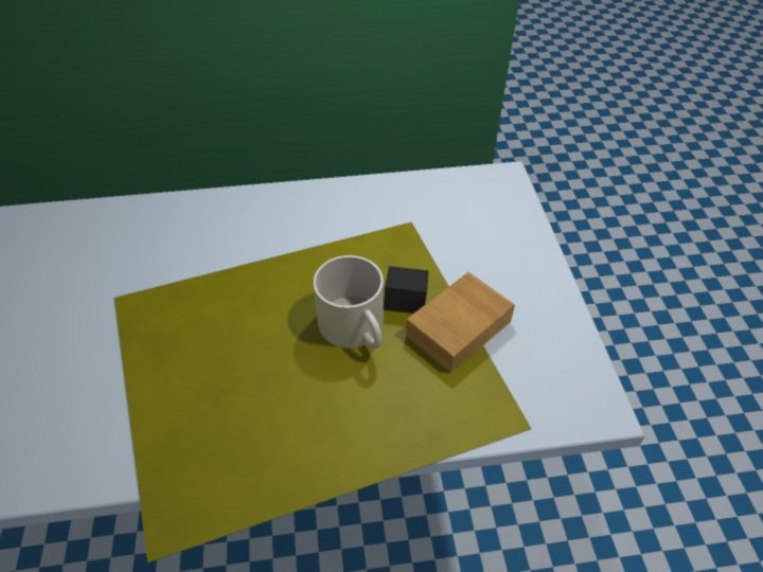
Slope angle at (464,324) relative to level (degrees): 0
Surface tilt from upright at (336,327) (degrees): 0
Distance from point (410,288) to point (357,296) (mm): 89
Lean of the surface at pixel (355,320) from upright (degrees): 0
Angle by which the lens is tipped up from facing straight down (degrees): 41
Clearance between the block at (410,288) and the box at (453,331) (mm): 9
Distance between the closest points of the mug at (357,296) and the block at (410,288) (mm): 6
